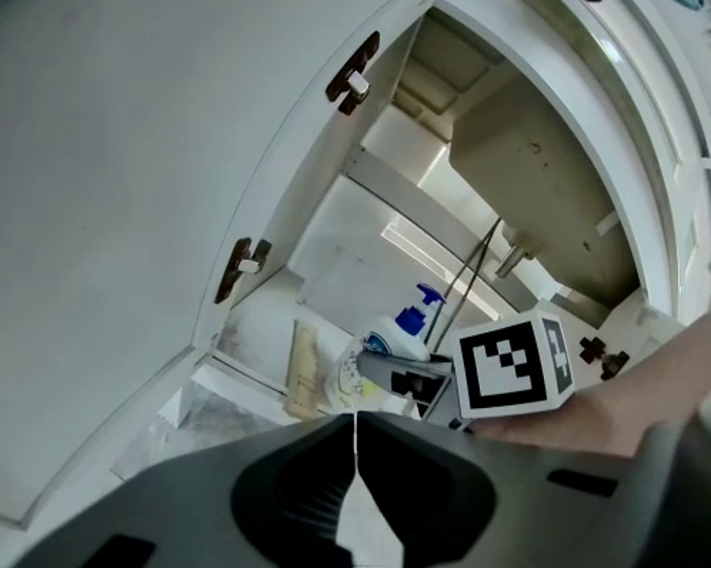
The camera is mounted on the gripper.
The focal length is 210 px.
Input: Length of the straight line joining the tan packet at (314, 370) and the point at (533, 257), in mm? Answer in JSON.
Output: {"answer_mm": 534}
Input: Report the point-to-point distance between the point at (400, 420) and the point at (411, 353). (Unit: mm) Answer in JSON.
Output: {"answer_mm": 141}
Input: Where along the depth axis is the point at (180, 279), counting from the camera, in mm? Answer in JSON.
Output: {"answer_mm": 112}
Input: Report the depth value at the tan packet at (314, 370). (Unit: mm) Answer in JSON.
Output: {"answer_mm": 279}
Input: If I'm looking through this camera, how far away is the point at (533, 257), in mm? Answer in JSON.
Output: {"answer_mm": 429}
